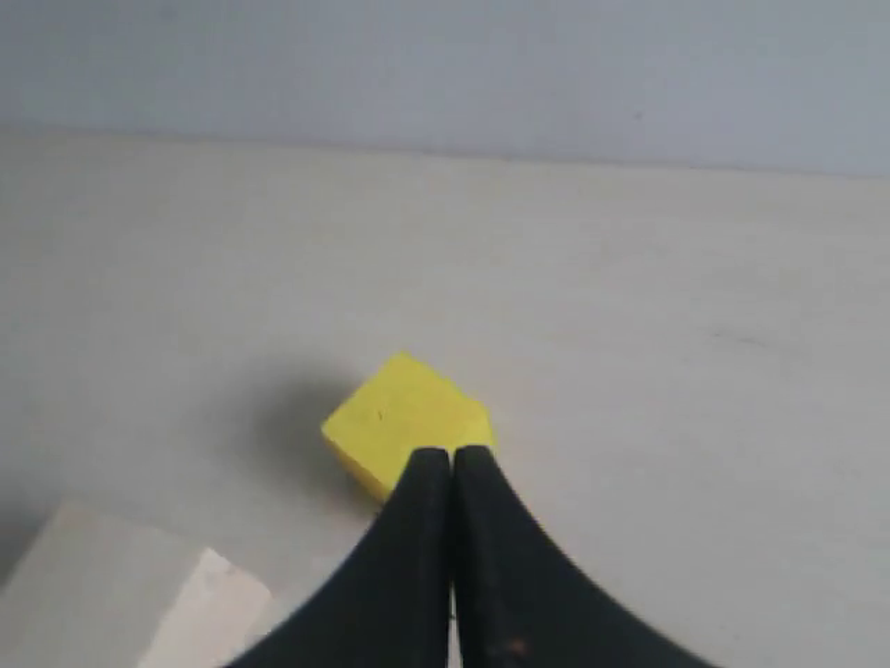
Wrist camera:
Q: How far apart sideways are the gripper tips and the pale cube seen at (125,599), and in what direction in millimeters? Roughly is fine. Number only. Use signs: + is right.
A: -126
Q: Gripper-frame vertical error to the pale cube seen at (125,599) in millimeters? Roughly is fine. Number only. Positive means up.
A: -131
Q: How far is the yellow cube seen at (395,415) laterally from where the fingertips are in millimeters? Roughly is fine. Number only. Use signs: + is right.
A: -23
Q: i need the depth for the pale cube seen at (125,599)
Use millimeters. Roughly is fine. Number only.
A: 275
